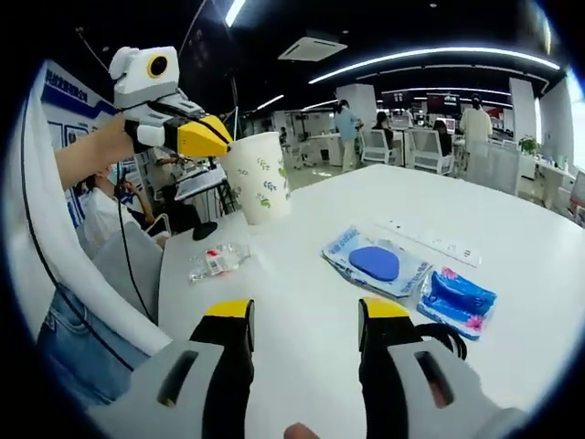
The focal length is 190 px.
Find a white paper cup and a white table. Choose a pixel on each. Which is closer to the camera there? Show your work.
White paper cup: pixel (259, 178), depth ≈ 16.6 cm
White table: pixel (302, 301), depth ≈ 30.4 cm
Compare the depths: 16.6 < 30.4
Closer: white paper cup
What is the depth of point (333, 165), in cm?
448.1
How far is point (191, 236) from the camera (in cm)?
60.2
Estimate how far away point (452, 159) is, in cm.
190.0
